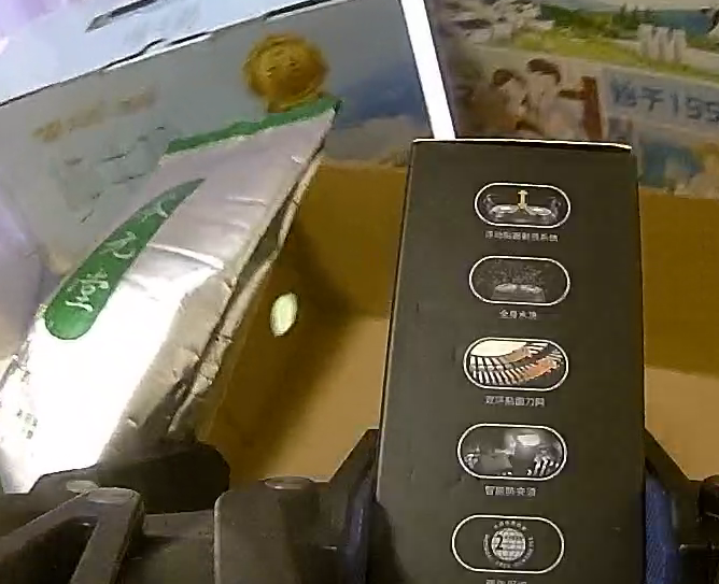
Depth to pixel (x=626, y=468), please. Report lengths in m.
About 0.11 m.
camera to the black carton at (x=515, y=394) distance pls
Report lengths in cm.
The camera is 12 cm from the black carton at (x=515, y=394).
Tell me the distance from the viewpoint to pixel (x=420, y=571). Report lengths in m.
The depth is 0.11 m.
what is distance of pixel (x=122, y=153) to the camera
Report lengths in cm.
I'd estimate 45 cm.
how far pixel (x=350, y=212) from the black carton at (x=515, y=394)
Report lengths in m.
I get 0.32 m.
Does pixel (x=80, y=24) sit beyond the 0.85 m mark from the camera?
No.
